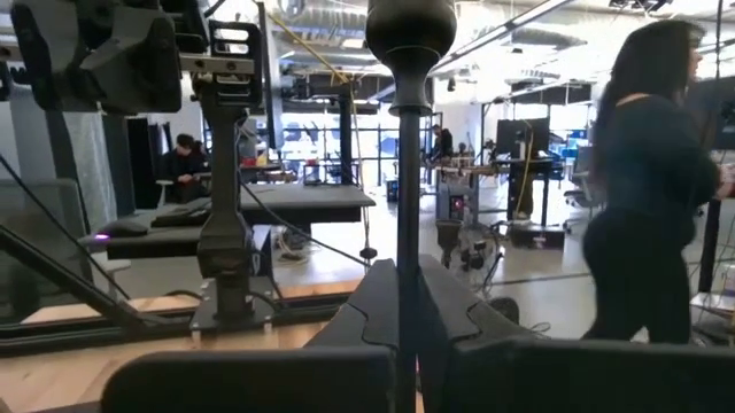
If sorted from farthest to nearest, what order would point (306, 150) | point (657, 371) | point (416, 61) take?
point (306, 150)
point (416, 61)
point (657, 371)

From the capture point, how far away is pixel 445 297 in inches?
3.04

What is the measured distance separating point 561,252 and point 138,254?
13.697ft

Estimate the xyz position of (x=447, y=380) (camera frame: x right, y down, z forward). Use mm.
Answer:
(14, 29, 64)

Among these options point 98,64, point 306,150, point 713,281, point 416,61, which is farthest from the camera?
point 306,150

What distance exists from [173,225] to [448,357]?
1191 mm

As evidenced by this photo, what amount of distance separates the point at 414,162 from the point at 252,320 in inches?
22.47

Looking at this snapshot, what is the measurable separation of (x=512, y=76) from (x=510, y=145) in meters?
1.087

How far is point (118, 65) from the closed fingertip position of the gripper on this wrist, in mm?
194

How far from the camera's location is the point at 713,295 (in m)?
2.552

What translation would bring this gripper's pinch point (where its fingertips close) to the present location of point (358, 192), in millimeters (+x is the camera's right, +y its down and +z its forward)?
(-27, -79, 1172)

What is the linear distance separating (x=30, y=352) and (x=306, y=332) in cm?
40.0

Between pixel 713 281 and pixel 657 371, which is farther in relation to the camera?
pixel 713 281

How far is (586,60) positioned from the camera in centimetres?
518.3

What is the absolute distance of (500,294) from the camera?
300.1cm

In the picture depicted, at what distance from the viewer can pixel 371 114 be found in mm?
5041

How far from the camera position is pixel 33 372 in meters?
0.502

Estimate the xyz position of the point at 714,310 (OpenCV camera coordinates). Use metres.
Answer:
(2.241, 0.642, 2.355)

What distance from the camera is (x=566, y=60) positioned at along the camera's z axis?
5.181 metres

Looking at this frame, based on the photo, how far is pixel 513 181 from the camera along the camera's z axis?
15.752ft

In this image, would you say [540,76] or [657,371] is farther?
[540,76]

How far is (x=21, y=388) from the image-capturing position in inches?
18.47

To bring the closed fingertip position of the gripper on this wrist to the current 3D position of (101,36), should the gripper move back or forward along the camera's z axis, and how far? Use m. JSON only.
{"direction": "forward", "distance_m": 0.100}

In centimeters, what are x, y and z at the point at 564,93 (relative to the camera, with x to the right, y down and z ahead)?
(285.9, -165.5, 526.1)

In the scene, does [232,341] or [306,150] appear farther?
[306,150]

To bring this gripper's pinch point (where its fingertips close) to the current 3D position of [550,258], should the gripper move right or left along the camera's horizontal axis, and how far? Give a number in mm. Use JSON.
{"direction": "right", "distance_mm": 1948}

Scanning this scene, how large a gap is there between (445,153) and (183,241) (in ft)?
15.485
